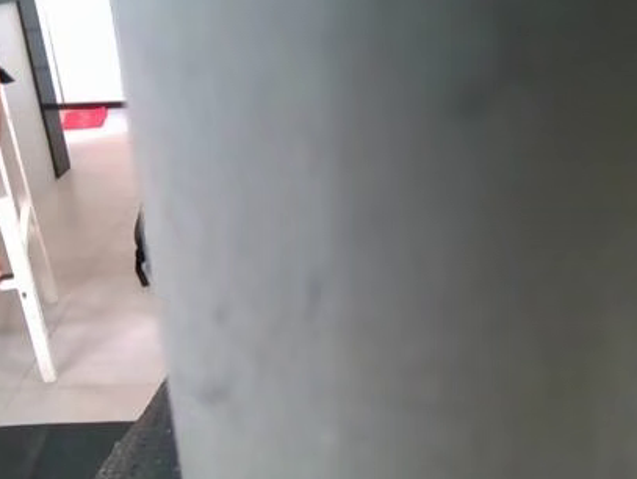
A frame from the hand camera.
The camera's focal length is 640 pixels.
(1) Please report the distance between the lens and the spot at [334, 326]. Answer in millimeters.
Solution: Its depth is about 51 millimeters.
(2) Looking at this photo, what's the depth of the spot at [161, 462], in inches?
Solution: Estimated at 2.7 inches.
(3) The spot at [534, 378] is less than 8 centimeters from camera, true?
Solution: yes
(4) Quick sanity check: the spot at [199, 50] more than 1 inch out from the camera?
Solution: yes
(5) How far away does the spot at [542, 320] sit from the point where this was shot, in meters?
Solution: It's roughly 0.047 meters from the lens.
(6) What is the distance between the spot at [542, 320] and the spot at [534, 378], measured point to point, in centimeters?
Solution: Best guess: 0.5 centimeters.
